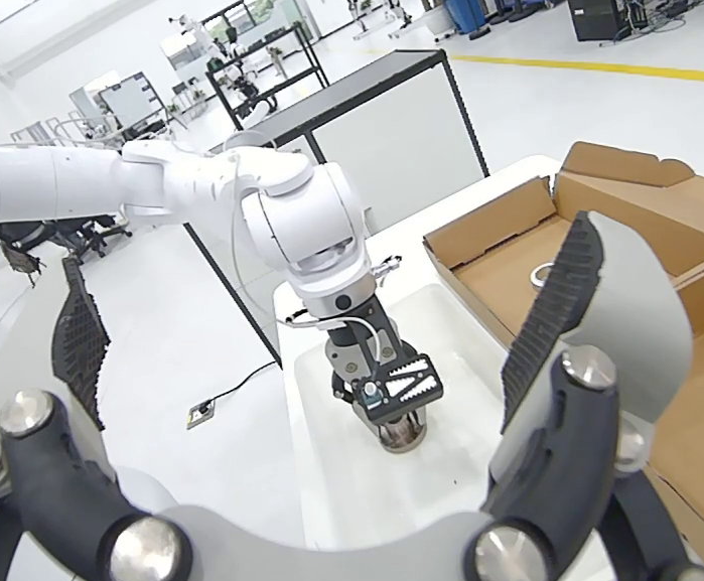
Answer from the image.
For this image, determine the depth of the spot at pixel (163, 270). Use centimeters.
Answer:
Approx. 385.9 cm
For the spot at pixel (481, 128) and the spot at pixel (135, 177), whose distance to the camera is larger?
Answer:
The spot at pixel (481, 128)
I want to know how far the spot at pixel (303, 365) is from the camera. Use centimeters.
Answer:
Approx. 73.6 cm
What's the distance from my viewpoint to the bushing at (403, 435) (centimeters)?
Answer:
Approx. 53.1 cm
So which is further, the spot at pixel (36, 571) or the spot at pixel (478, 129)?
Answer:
The spot at pixel (478, 129)
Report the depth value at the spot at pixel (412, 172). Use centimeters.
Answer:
Approx. 119.9 cm
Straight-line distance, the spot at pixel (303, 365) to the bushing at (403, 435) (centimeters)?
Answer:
Approx. 24.5 cm
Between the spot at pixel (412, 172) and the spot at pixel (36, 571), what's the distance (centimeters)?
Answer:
Approx. 103.9 cm
